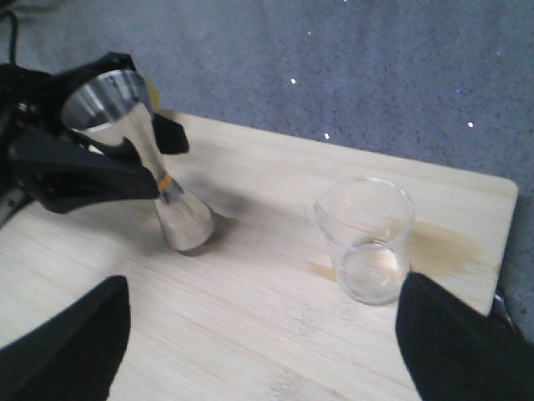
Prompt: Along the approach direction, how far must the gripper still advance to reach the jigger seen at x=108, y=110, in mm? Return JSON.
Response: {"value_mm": 133}

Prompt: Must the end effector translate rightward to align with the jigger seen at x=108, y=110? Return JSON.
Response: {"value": false}

